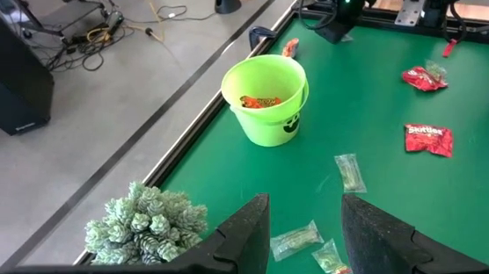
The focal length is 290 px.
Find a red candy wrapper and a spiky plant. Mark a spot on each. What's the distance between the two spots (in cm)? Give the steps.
Red candy wrapper: at (427, 137), depth ≈ 51.1 cm
Spiky plant: at (151, 225), depth ≈ 32.5 cm
Offset in the image plane ≈ 42.8 cm
Depth offset = 51.1 - 32.5 = 18.6 cm
Straight-line distance = √(offset in the image plane² + depth offset²) = √(42.8² + 18.6²) = 46.7 cm
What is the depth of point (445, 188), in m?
0.457
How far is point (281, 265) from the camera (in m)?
0.415
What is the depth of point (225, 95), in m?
0.487
